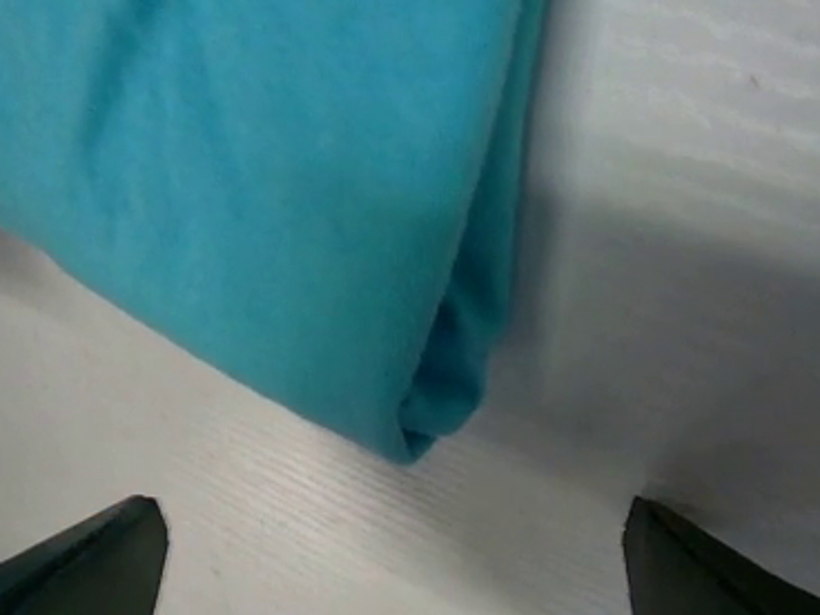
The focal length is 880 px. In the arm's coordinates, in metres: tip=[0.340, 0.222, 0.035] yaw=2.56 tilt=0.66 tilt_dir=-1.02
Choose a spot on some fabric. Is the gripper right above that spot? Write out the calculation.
Fabric: pixel (239, 92)
Going straight down, the gripper lands at: (469, 448)
Gap right in the picture ≈ -0.027 m
Gap up in the picture ≈ 0.066 m
Picture right, in the arm's axes = (cos(yaw), sin(yaw)) = (cos(2.56), sin(2.56)) = (-0.836, 0.549)
Picture up, in the arm's axes = (-sin(yaw), cos(yaw)) = (-0.549, -0.836)
Move = gap right · picture right + gap up · picture up = -0.027 · (-0.836, 0.549) + 0.066 · (-0.549, -0.836) = (-0.014, -0.070) m
New position = tip + move = (0.340, 0.222) + (-0.014, -0.070) = (0.326, 0.152) m
Distance to move = √((-0.014)² + (-0.070)²) = 0.071 m
Lined up (within 0.02 m)? 0.071 ≥ 0.02, so no
